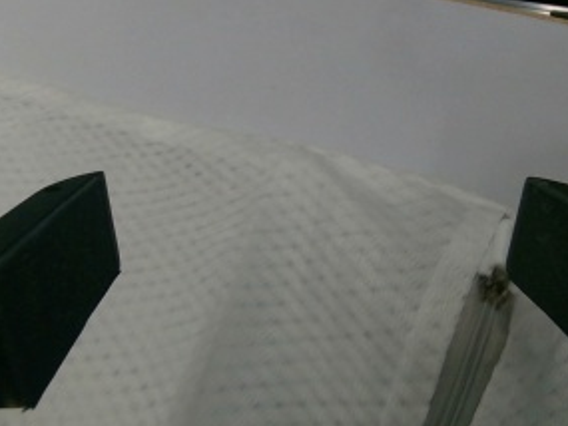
The distance between the lens and pixel (68,287) is 79 mm.
Going straight from pixel (467,247) to pixel (435,70) covers 127 mm.
Between pixel (467,247) and pixel (359,38), the lens is nearest to pixel (467,247).
The depth of pixel (230,239) is 191 mm.
Of pixel (435,70) and pixel (248,293), the one in front from the camera's view is pixel (248,293).
